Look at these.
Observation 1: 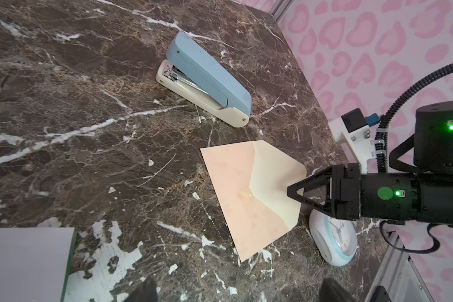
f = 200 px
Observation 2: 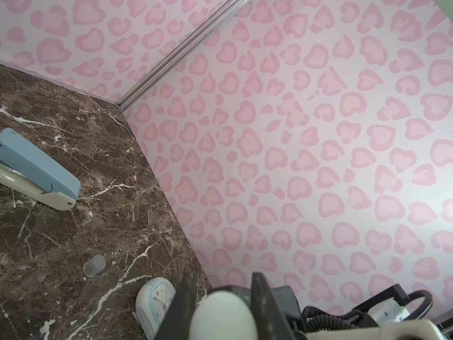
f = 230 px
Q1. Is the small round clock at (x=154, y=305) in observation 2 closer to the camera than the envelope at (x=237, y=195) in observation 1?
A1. no

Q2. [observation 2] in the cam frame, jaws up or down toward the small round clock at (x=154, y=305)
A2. down

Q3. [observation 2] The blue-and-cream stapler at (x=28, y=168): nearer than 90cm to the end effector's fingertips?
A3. yes

